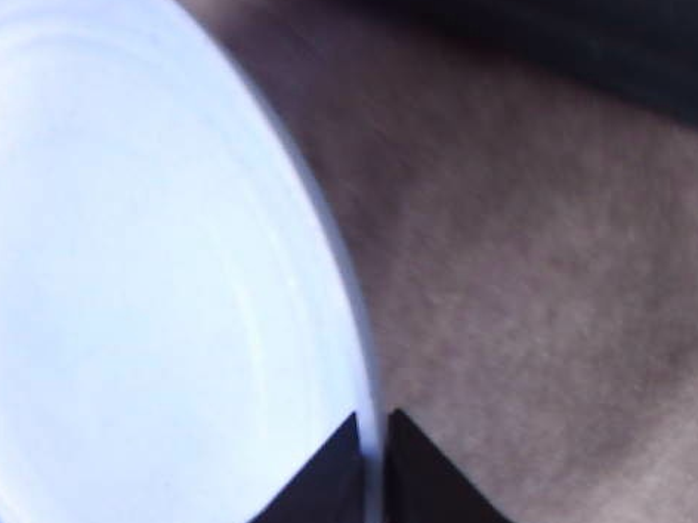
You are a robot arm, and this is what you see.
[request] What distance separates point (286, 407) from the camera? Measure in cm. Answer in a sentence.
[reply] It's 14cm away.
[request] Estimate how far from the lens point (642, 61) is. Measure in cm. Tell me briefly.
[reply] Estimated at 17cm.
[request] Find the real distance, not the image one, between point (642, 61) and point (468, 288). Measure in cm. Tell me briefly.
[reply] 8cm
